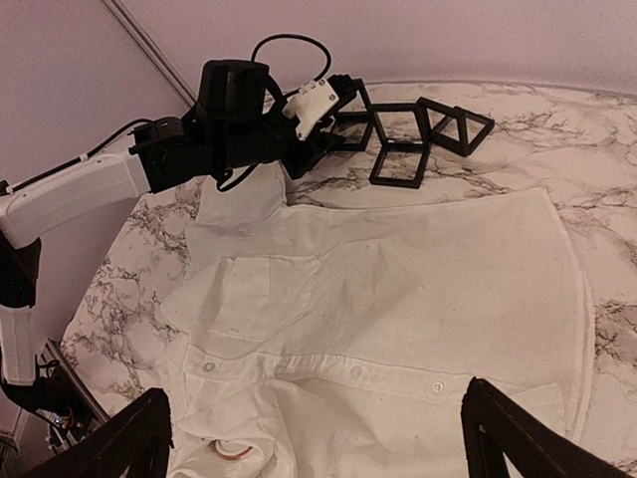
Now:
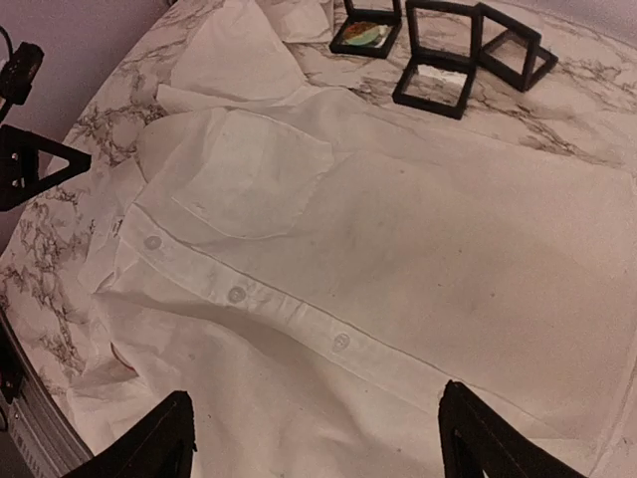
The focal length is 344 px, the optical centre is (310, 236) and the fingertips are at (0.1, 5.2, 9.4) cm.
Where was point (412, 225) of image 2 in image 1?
[387, 277]
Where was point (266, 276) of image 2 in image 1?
[296, 349]
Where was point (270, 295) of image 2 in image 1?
[301, 359]
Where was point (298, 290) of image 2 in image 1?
[319, 348]
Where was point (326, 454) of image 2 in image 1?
[362, 454]
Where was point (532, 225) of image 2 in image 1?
[472, 254]
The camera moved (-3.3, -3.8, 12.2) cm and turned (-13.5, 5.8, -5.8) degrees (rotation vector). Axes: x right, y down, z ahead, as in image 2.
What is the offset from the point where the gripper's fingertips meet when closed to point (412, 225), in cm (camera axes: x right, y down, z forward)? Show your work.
Match in image 1: (387, 277)
Lens distortion: small
With the camera's turn undone = (387, 277) rotated by (13.5, -5.8, 5.8) degrees = (351, 201)
Parallax in x = 351 - 412 = -61 px
Pixels from centre = 351 - 310 = 41 px
Depth = (focal length * move right - pixels from centre * move ahead) / parallax = (344 * (-3.3) - 41 * 12.2) / (-61) = (-1135.2 - 500.2) / (-61) = -1635.4 / (-61) = 26.8 cm
Right of the camera: about 8.2 cm
Down from the camera: about -0.9 cm
Offset = (right, down, depth) - fingertips = (8.2, -0.9, 26.8) - (0.1, 5.2, 9.4) = (8.1, -6.1, 17.4) cm
Between the fingers? no
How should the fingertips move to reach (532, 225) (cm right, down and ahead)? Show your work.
Match in image 1: (472, 254)
Lens distortion: too large to triangulate
Depth: about 23.3 cm
Right of the camera: about 17.6 cm
Down from the camera: about -0.9 cm
Offset = (right, down, depth) - fingertips = (17.6, -0.9, 23.3) - (0.1, 5.2, 9.4) = (17.5, -6.1, 13.9) cm
Between the fingers? no
